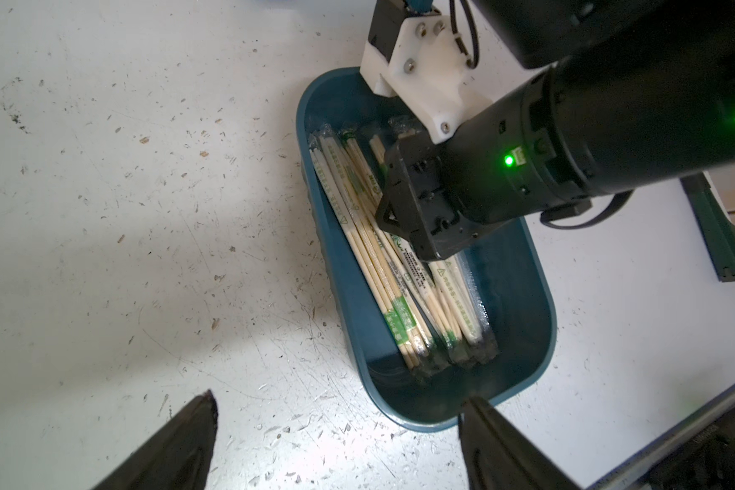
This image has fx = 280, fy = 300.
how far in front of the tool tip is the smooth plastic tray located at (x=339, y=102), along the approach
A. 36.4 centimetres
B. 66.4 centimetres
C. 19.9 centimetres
C

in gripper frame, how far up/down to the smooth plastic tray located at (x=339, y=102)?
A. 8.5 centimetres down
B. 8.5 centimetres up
B

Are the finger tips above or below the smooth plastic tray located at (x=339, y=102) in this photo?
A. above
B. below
B

